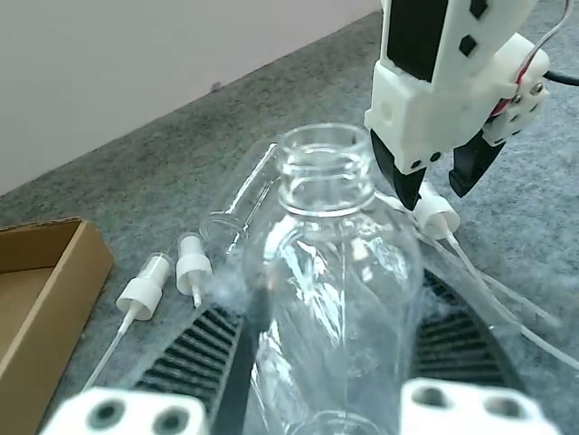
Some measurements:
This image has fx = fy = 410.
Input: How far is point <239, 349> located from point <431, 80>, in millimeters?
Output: I get 126 mm.
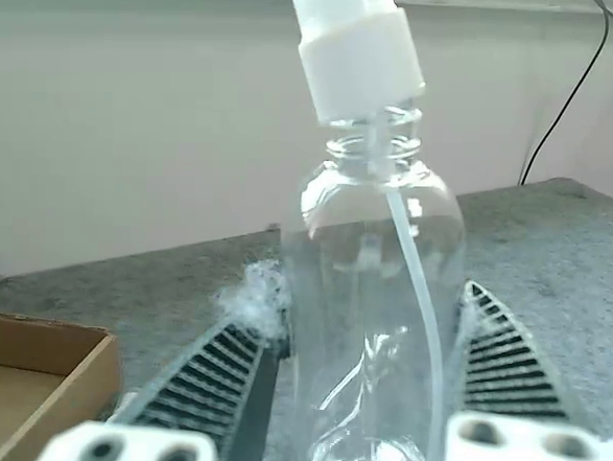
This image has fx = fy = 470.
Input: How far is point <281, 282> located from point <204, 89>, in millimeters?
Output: I get 369 mm.
